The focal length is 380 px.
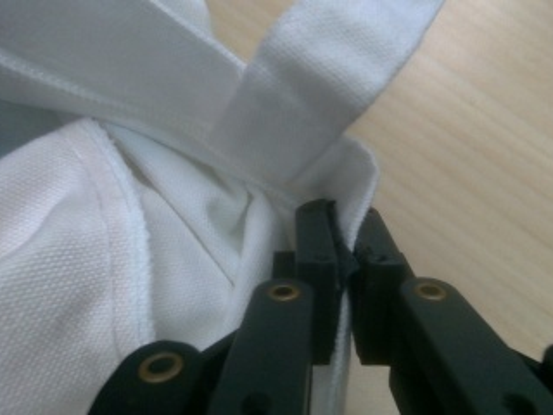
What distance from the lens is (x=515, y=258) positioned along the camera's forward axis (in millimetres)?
136

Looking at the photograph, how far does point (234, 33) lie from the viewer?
0.597 feet

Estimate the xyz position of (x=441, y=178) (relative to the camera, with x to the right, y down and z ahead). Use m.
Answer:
(0.066, -0.011, 0.145)

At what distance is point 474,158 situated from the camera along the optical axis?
0.494ft

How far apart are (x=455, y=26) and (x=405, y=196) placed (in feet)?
0.328

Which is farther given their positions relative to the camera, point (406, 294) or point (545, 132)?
point (545, 132)

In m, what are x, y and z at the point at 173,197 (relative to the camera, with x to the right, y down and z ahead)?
(-0.037, -0.004, 0.140)

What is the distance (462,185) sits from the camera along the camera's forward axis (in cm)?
14.5

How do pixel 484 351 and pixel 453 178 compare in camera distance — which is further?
pixel 453 178

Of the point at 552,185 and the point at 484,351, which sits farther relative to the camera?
the point at 552,185

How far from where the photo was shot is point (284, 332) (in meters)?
0.060

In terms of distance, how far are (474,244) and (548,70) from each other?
10.8cm

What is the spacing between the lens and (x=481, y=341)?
5.6cm

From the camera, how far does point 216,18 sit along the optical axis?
0.186m

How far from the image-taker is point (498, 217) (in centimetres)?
14.2

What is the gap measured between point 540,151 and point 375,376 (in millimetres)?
124

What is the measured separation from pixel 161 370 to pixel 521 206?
146 millimetres

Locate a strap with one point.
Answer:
[313,78]
